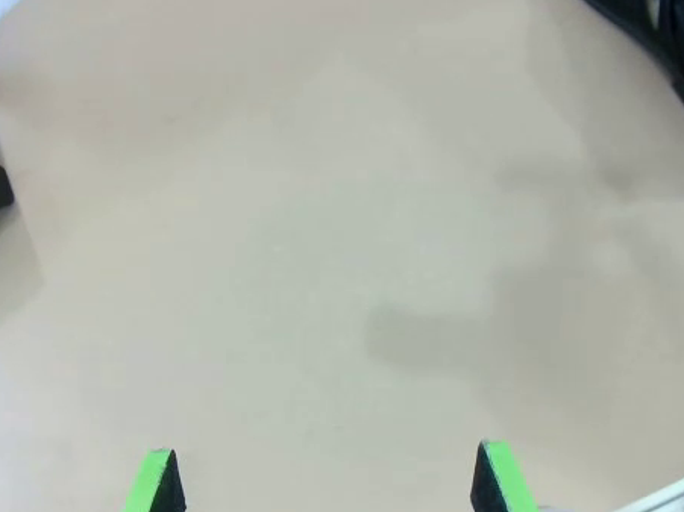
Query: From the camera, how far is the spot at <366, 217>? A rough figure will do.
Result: I'd estimate 35 centimetres.
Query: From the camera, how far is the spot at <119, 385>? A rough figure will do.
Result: I'd estimate 40 centimetres.
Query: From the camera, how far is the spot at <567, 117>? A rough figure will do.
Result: I'd estimate 32 centimetres.
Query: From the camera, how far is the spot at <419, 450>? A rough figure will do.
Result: I'd estimate 35 centimetres.
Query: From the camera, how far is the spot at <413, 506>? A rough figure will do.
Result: I'd estimate 35 centimetres.
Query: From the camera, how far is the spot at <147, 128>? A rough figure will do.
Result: I'd estimate 39 centimetres.
